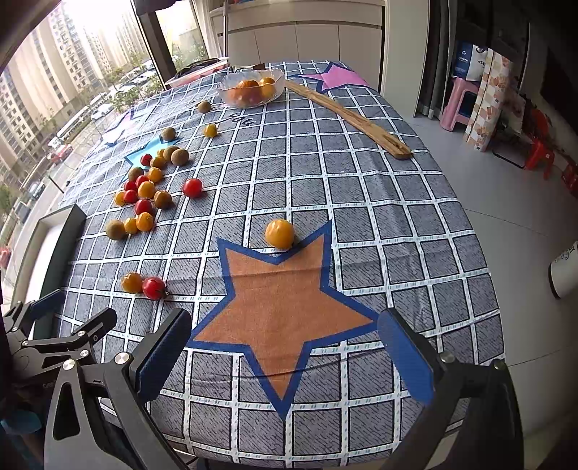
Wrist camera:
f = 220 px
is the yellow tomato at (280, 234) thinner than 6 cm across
yes
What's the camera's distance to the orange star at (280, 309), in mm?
about 164 mm
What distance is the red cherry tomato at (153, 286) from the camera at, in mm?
about 168 mm
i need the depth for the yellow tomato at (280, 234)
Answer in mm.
about 177 mm
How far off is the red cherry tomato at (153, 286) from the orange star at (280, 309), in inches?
about 4.4 in
